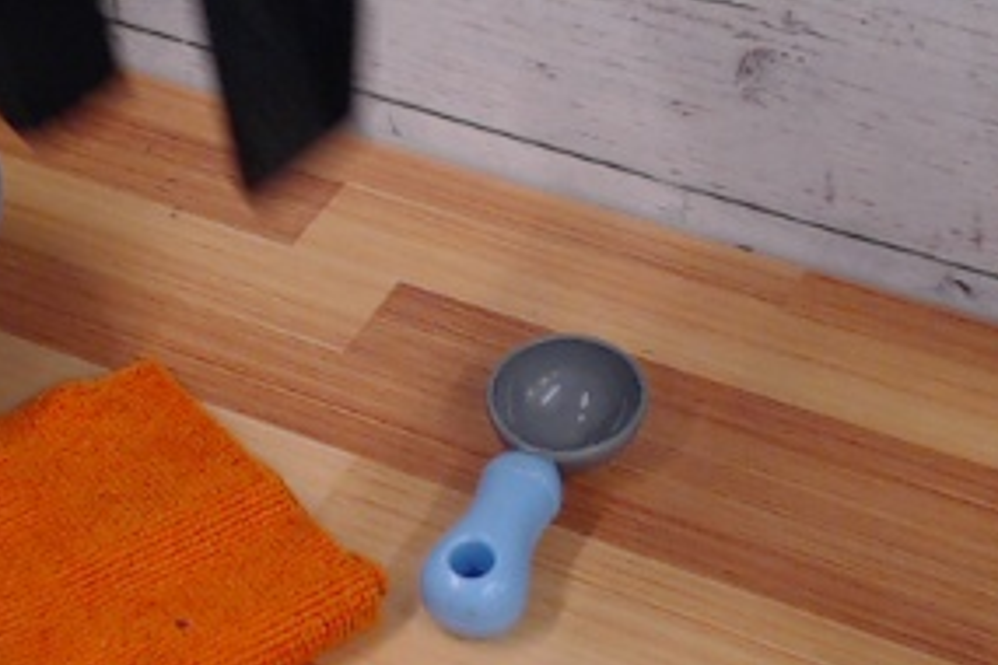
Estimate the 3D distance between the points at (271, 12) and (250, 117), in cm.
2.1
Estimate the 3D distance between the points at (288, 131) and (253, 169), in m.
0.011
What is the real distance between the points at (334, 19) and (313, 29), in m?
0.004
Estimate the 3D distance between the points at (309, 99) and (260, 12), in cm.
2.9
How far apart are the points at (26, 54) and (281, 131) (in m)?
0.064
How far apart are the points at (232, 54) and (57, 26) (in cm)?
6.2
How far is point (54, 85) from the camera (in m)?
0.392
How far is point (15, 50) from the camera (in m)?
0.383
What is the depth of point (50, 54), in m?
0.390
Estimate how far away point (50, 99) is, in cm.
39.3
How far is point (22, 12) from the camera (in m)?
0.381
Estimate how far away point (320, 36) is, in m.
0.357
